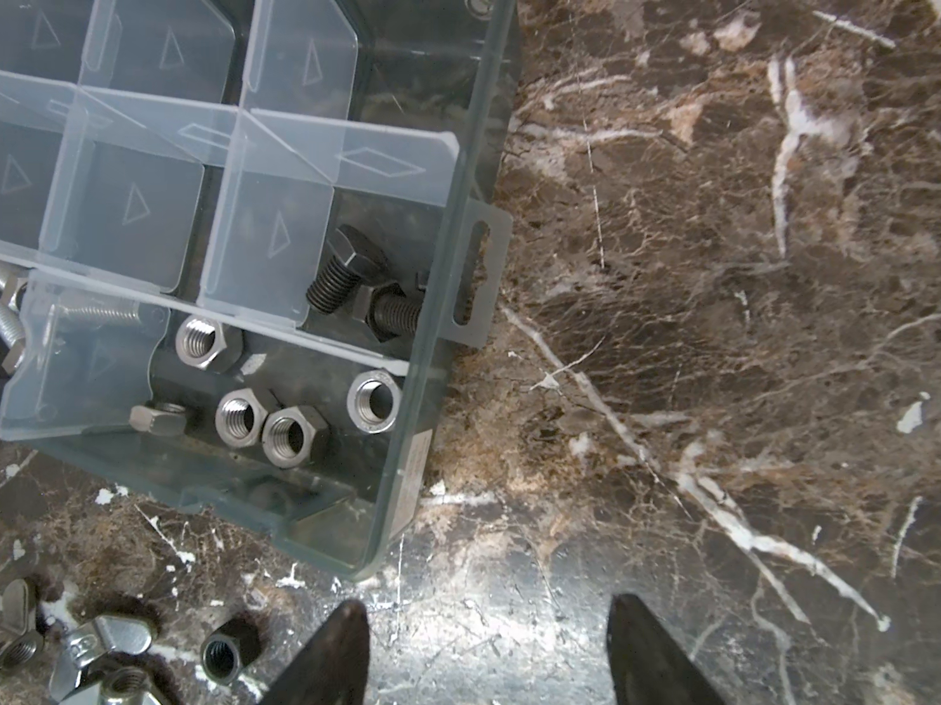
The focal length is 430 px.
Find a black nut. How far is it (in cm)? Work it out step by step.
Pixel: (230, 651)
Edge pixels: (211, 634), (247, 666)
Apparent size = √((247 - 211)² + (666 - 634)²) = 48 px
Real size ≈ 2.1 cm
Distance from the camera = focal length × real size / apparent size = 430 × 2.1 / 48 = 18.8 cm
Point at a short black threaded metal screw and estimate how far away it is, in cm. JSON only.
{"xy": [395, 312], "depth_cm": 16.1}
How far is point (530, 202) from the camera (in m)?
0.178
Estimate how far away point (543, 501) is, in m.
0.172
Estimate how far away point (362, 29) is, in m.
0.183
